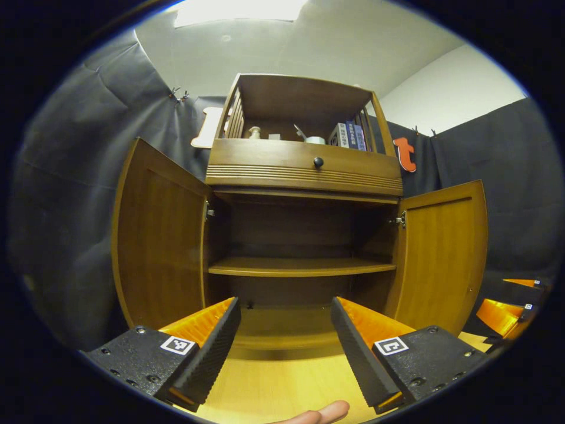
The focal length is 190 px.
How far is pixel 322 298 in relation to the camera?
0.167m

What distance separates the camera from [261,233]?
17.1 centimetres

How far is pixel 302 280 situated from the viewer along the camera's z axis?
0.168 meters

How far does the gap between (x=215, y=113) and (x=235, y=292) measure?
216 mm

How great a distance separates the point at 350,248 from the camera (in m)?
0.171

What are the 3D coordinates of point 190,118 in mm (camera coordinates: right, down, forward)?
(-109, -125, 177)

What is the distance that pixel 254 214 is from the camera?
172mm

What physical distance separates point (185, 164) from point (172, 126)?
0.065 m

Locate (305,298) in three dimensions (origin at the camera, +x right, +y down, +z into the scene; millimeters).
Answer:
(23, 97, 167)

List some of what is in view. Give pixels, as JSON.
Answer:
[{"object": "bright rectangular light panel", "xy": [238, 9]}, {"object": "pale yellow wooden floor", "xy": [282, 383]}, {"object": "flat white ceiling", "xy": [341, 41]}, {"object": "plain white plaster wall", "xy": [452, 94]}, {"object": "brown wooden shoe cabinet", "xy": [302, 168]}]

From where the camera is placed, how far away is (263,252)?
17.0 centimetres

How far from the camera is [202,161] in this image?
0.577 feet

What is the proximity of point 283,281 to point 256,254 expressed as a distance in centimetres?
3.9

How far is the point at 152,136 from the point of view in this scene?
0.556 ft

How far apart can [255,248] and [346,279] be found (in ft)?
0.316
